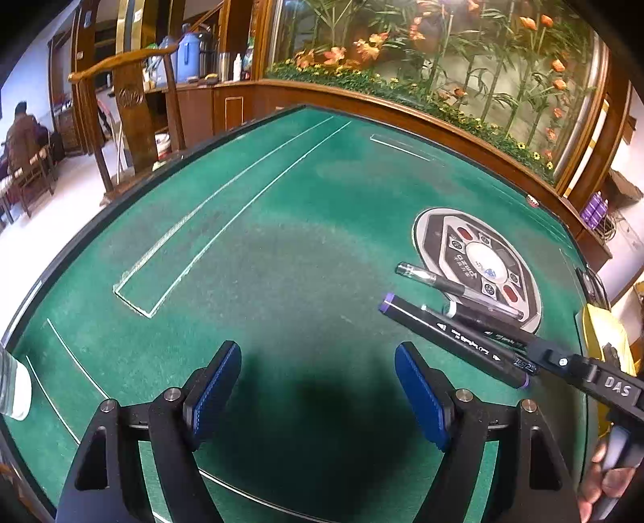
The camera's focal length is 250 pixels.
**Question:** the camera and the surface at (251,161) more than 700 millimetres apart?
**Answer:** no

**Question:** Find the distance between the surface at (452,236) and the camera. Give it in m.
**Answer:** ~0.250 metres

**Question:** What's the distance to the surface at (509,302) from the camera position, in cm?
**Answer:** ~20.0 centimetres

